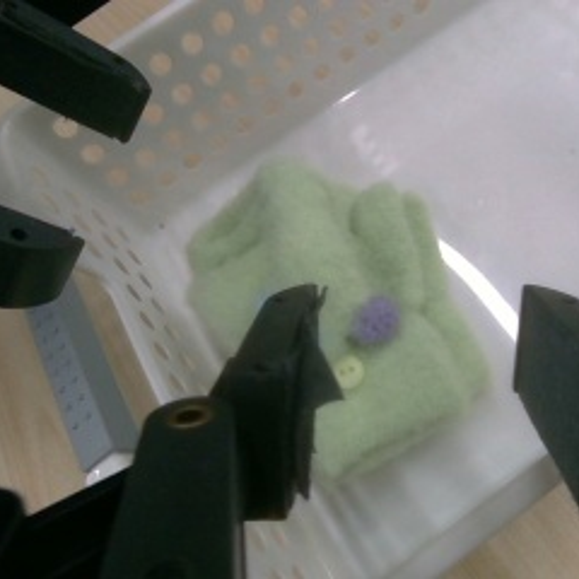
To put the purple tuft at the image centre by turning the camera, should the camera turn left or right?

Right.

Which half of the photo, right or left, would you crop off to get rid of the purple tuft?

Right.

